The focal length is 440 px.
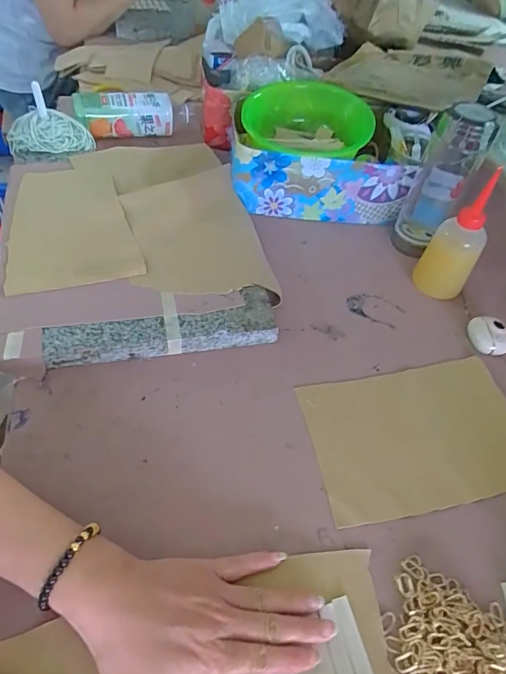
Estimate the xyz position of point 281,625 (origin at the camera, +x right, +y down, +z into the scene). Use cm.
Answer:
(2.0, 20.7, 31.1)

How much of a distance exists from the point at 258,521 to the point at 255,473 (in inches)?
1.69

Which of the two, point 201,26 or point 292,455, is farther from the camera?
point 201,26

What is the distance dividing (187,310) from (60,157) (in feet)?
1.163

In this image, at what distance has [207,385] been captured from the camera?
0.457 metres

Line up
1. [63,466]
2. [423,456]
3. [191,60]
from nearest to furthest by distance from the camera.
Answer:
[63,466], [423,456], [191,60]

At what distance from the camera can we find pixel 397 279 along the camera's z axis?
23.51 inches

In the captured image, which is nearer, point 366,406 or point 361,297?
point 366,406

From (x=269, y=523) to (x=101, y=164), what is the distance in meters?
0.550

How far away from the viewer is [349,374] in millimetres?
491

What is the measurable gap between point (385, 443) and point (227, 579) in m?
0.203

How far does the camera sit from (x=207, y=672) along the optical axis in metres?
0.279

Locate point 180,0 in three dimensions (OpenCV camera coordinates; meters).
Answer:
(-0.197, -0.918, 1.208)

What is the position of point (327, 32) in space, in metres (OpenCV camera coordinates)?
(0.156, -0.632, 0.920)

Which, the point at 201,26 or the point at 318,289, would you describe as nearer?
the point at 318,289

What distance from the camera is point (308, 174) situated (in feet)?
2.025

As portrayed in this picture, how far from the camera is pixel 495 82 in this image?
844mm

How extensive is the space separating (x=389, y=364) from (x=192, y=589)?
317 millimetres

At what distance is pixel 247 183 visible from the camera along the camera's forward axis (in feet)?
2.064

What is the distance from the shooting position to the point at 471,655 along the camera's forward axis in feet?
1.023

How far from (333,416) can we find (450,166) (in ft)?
1.214

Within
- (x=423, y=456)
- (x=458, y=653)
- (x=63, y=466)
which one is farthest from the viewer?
(x=423, y=456)

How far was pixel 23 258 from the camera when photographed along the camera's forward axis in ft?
1.676
